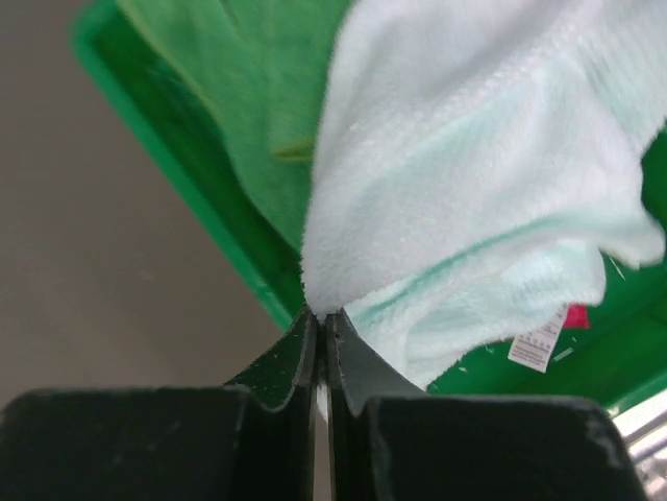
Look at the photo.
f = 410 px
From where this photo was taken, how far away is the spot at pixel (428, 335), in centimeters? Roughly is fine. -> 20 cm from the camera.
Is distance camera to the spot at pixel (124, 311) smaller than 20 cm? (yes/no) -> No.
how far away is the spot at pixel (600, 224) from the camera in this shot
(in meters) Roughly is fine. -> It's roughly 0.19 m from the lens.
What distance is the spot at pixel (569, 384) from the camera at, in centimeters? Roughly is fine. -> It's 27 cm away.
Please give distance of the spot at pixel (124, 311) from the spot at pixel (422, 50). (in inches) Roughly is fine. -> roughly 11 in
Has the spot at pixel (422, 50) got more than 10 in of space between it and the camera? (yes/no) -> No.
